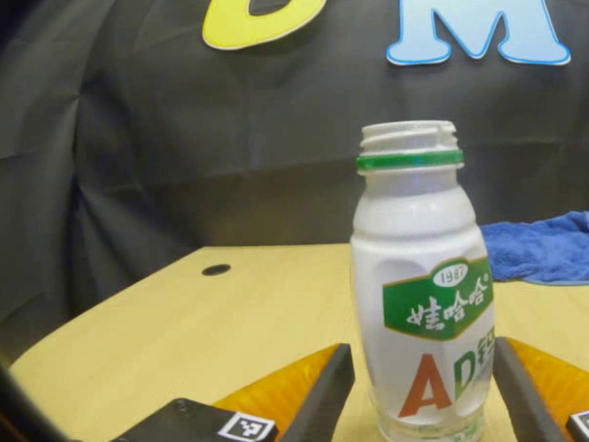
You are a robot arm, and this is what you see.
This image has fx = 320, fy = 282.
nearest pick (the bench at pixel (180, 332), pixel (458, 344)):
Pixel (458, 344).
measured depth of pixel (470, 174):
0.51 meters.
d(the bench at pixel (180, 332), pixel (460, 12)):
0.82 meters.
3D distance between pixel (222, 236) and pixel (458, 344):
0.70 meters.
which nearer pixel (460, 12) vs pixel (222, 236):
Pixel (460, 12).
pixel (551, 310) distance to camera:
0.24 meters.
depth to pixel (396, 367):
0.11 meters.
